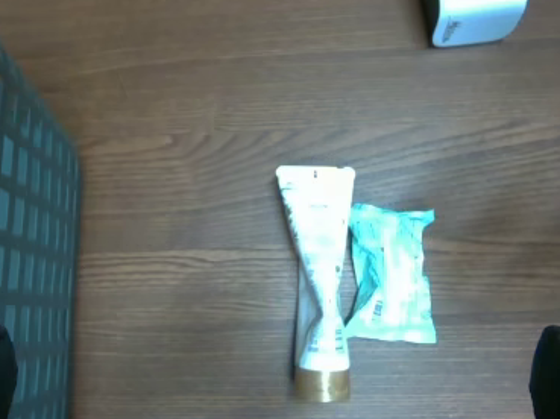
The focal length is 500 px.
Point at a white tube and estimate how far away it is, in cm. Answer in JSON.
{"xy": [314, 185], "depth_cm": 47.2}
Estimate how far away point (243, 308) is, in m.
0.477
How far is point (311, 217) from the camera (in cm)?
46.0
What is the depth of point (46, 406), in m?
0.385
